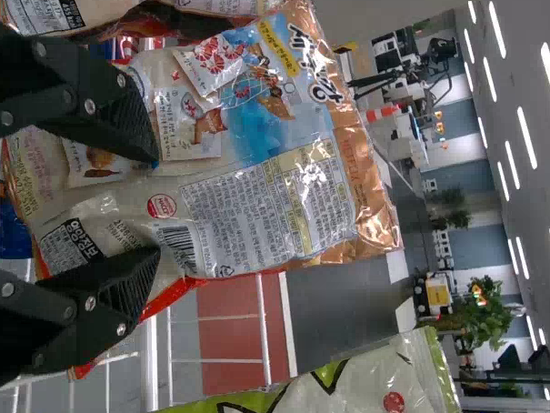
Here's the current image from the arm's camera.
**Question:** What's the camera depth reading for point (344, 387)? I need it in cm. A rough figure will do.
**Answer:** 18

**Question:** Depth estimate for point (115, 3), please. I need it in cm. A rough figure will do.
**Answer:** 20

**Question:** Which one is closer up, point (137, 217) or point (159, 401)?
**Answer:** point (137, 217)

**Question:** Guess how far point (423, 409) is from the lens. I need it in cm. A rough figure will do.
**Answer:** 16

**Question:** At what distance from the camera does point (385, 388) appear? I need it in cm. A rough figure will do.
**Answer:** 17

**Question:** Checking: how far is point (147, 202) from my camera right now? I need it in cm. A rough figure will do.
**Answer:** 17

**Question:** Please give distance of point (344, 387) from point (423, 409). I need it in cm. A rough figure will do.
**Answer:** 4

